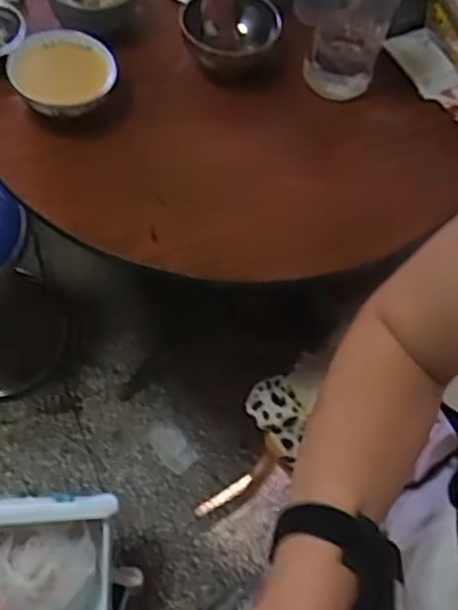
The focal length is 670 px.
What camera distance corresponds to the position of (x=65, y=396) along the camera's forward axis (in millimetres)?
1529

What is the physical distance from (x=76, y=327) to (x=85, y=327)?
2.2 cm

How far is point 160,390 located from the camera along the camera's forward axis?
154.5cm

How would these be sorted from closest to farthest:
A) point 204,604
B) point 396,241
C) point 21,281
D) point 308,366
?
point 396,241 < point 308,366 < point 204,604 < point 21,281

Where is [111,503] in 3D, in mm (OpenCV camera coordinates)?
(-197, 333, 1084)

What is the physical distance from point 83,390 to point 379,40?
0.969 m

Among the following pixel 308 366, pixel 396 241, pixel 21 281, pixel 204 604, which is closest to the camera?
pixel 396 241

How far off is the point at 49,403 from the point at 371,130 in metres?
0.934

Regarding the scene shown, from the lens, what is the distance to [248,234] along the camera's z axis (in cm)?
92.4

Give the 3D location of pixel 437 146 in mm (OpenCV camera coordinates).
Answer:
(302, -230, 1022)

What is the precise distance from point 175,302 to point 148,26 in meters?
0.690

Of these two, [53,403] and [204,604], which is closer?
[204,604]

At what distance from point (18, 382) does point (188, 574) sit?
57.7 cm

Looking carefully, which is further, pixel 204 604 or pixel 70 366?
pixel 70 366

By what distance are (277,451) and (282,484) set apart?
35.0cm

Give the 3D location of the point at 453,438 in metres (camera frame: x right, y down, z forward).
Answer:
(0.186, 0.112, 0.566)

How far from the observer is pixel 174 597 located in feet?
4.364

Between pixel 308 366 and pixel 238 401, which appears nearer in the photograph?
pixel 308 366

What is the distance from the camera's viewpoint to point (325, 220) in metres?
0.946

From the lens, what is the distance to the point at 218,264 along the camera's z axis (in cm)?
88.4

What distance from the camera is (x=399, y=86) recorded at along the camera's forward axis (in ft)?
3.471

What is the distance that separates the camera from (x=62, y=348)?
1.548 metres

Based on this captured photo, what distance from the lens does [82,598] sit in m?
1.119
